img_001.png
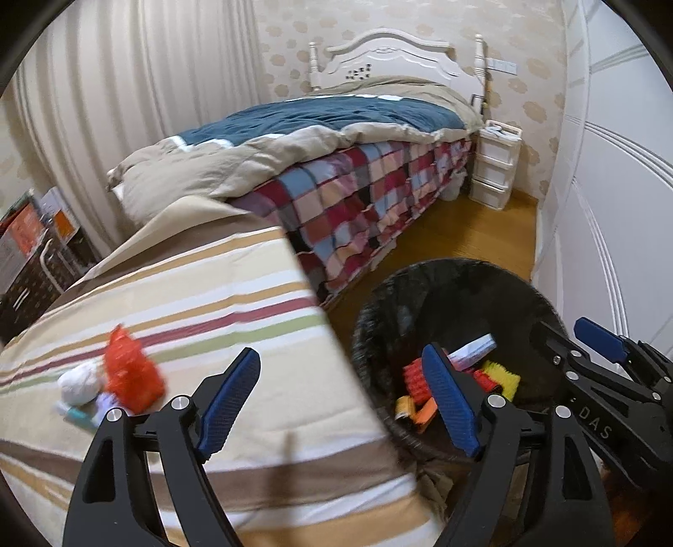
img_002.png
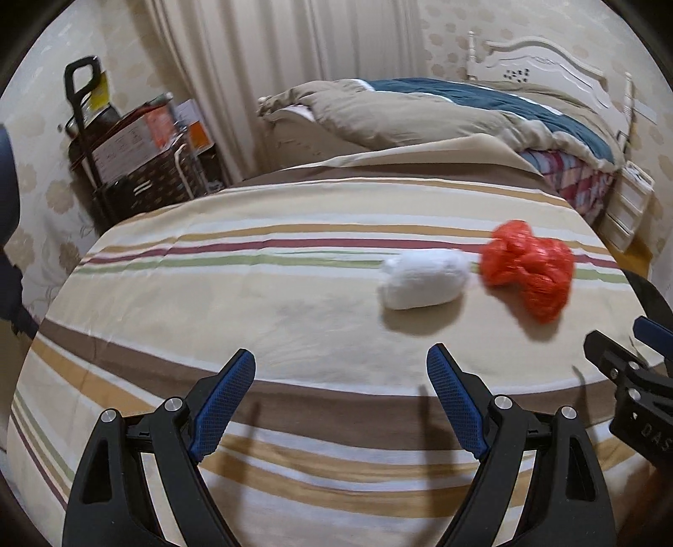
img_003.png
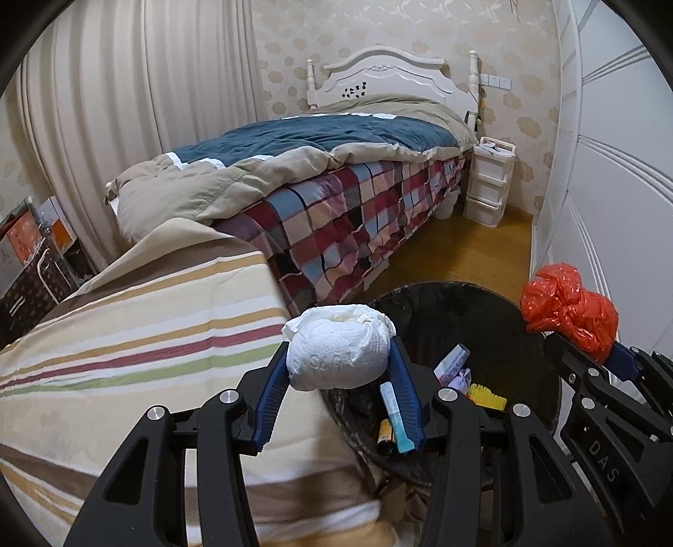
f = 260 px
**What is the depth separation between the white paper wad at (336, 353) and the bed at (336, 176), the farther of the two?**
About 489 millimetres

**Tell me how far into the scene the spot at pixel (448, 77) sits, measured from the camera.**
About 1314 millimetres

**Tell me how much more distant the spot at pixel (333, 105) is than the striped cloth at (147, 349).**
About 1541 millimetres

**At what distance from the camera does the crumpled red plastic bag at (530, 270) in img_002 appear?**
About 128 millimetres

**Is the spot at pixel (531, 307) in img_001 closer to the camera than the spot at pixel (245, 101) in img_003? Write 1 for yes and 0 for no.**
1

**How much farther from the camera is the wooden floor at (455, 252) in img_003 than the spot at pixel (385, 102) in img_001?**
326 millimetres

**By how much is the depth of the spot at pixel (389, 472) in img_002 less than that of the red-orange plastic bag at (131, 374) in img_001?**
32 millimetres

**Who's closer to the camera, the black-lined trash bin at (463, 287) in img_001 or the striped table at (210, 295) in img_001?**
The striped table

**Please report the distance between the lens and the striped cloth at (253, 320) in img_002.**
About 167 millimetres

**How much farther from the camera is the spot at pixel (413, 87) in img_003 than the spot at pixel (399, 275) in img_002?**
1352 millimetres

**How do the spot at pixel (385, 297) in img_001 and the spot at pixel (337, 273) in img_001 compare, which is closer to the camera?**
The spot at pixel (385, 297) in img_001

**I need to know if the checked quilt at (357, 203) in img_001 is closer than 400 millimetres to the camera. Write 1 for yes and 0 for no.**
0

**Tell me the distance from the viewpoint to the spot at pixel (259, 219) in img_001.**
About 303 millimetres

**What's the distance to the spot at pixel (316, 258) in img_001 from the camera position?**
About 585 millimetres

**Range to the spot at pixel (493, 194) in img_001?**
About 1431 millimetres

